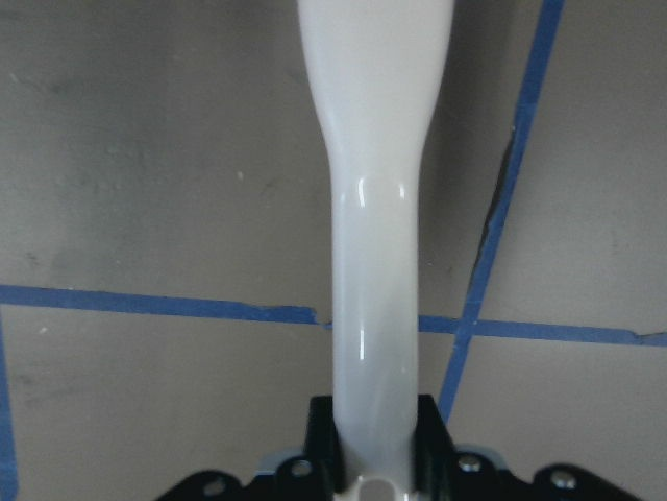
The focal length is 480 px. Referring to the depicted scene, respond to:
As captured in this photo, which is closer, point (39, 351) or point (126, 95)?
point (126, 95)

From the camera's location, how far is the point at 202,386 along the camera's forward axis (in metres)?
0.258

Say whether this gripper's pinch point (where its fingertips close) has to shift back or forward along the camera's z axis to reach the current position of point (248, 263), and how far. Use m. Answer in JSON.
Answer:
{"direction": "forward", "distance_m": 0.076}

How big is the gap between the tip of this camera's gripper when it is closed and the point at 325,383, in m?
0.111

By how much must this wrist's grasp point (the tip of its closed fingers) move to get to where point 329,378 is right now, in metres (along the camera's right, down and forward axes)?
(-0.016, 0.013, 0.108)

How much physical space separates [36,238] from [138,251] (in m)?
0.044

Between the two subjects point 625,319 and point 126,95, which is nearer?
point 126,95

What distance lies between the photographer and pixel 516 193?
23.8 centimetres

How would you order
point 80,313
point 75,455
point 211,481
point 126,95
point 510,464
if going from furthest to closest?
point 510,464 > point 75,455 > point 80,313 > point 126,95 > point 211,481

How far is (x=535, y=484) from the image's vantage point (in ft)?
0.356

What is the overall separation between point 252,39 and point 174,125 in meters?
0.049

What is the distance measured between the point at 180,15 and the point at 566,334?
0.840ft

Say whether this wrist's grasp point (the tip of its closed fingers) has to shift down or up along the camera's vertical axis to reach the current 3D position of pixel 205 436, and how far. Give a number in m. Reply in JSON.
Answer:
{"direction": "down", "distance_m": 0.046}

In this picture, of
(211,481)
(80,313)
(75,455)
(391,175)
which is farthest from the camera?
(75,455)

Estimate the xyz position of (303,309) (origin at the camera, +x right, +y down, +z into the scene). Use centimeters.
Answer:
(-1.9, 3.2, 24.9)

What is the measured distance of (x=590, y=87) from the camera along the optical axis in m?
0.222

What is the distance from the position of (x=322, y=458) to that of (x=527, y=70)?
0.183m

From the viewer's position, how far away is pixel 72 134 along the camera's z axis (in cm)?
20.3

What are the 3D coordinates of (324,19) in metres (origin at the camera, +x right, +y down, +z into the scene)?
(-0.004, -0.055, 0.117)

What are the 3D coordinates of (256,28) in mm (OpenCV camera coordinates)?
(-34, -89, 197)

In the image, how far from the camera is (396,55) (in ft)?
0.389

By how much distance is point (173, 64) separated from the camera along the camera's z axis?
19.8cm

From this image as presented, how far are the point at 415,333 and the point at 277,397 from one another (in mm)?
158

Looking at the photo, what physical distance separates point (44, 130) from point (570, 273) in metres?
0.264

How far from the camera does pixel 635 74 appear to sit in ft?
0.731

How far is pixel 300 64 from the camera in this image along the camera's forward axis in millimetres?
204
